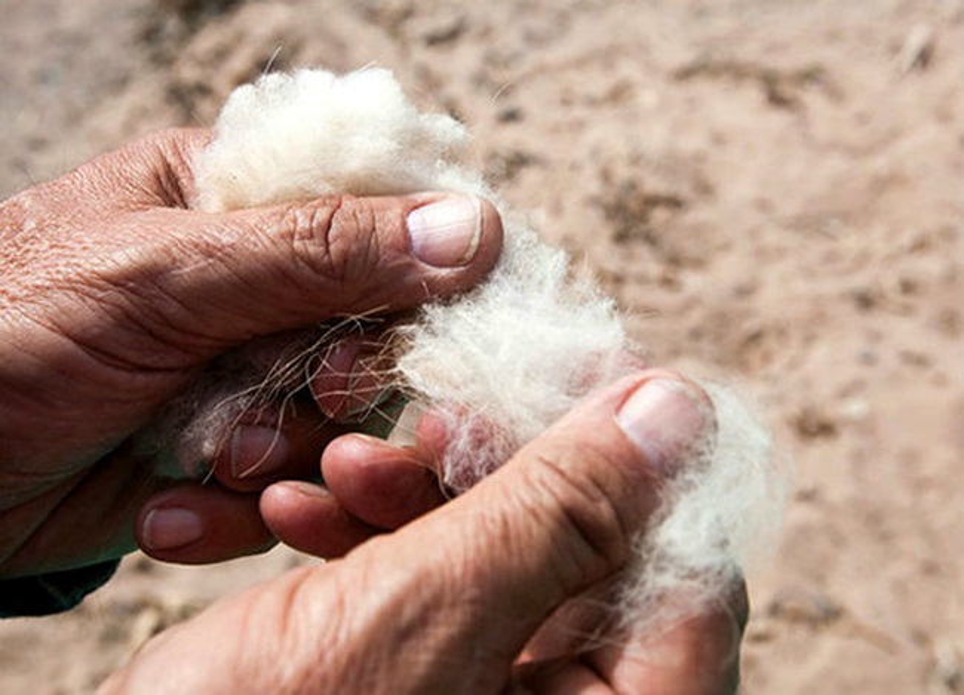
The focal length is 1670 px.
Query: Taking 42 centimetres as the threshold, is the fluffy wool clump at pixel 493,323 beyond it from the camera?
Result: No
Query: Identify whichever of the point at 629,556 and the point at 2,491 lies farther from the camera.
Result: The point at 2,491
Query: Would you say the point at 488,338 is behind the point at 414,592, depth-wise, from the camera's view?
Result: Yes
